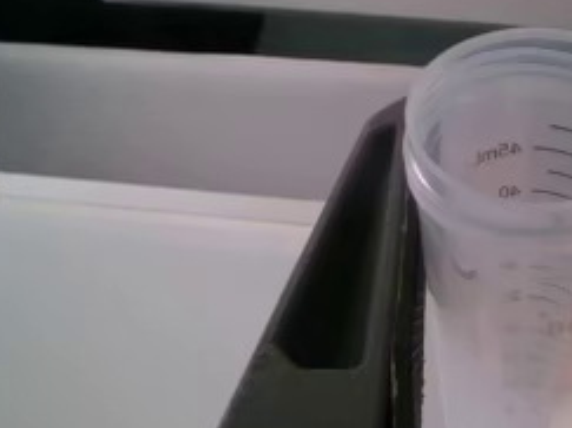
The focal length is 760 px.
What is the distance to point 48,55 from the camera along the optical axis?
1.22m

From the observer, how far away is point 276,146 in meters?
1.15

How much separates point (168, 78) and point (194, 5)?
496 mm

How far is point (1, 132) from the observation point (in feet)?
4.34

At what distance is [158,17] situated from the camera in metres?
1.71

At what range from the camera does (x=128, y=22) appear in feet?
5.73

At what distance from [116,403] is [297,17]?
83.4 cm

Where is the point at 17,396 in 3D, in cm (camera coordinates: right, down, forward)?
(-36.7, 25.4, 119.4)

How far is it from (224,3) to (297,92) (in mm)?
557

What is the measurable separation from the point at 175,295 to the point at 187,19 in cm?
86.4

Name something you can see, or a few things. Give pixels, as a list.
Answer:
- red tube (537, 269)

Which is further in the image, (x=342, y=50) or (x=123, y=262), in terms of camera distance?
(x=342, y=50)

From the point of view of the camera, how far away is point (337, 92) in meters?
1.07

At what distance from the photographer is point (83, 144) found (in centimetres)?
127.6

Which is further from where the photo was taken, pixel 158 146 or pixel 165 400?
pixel 158 146

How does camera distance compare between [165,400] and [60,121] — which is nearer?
[165,400]

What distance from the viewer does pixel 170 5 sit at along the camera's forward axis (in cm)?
164.9

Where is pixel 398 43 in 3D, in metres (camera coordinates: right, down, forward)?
(0.229, -0.345, 1.513)
